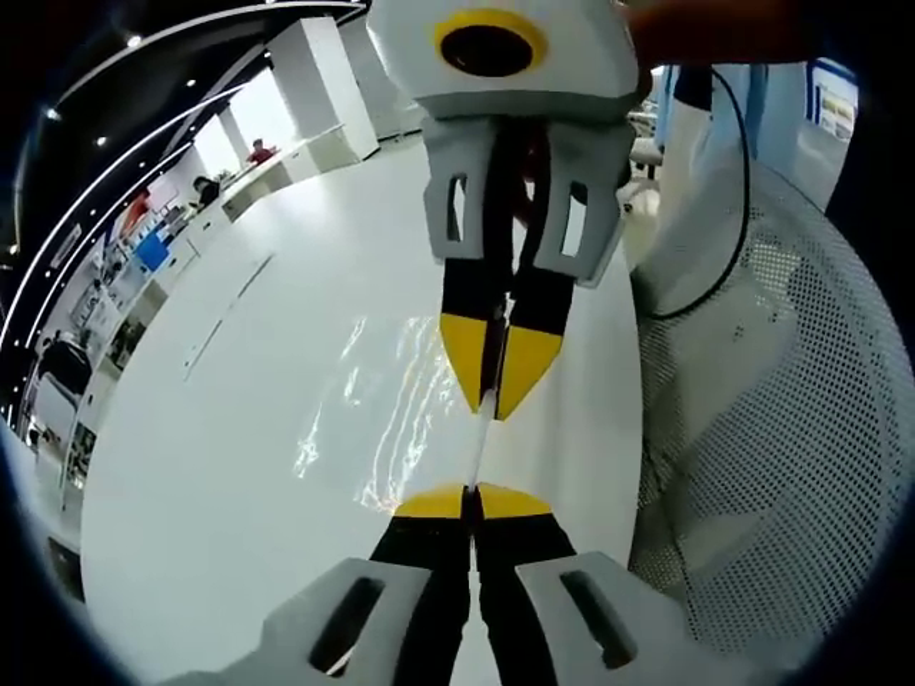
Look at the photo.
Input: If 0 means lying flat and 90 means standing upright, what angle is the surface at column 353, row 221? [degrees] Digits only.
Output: 0
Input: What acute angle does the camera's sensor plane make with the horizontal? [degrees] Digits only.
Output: 40
